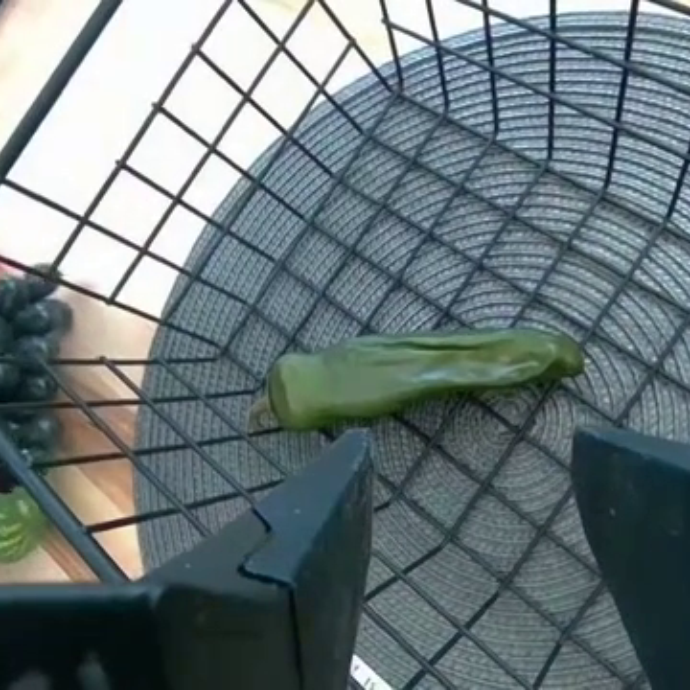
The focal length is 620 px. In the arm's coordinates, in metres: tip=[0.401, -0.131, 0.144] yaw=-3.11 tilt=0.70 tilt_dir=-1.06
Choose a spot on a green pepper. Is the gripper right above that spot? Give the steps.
Green pepper: at (374, 374)
Going straight down, the gripper lands at: (580, 481)
Offset right in the picture: about -0.074 m
Offset up in the picture: about 0.042 m
Picture right, in the arm's axes = (cos(yaw), sin(yaw)) = (cos(-3.11), sin(-3.11)) = (-1.000, -0.032)
Picture up, in the arm's axes = (-sin(yaw), cos(yaw)) = (0.032, -1.000)
Move = offset right * picture right + offset up * picture up = -0.074 * (-1.000, -0.032) + 0.042 * (0.032, -1.000) = (0.075, -0.040) m
Goal = tip + move = (0.401, -0.131) + (0.075, -0.040) = (0.476, -0.171) m
Distance to move = sqrt(0.075^2 + (-0.040)^2) = 0.085 m
Lined up (within 0.02 m)? 0.085 >= 0.02, so no
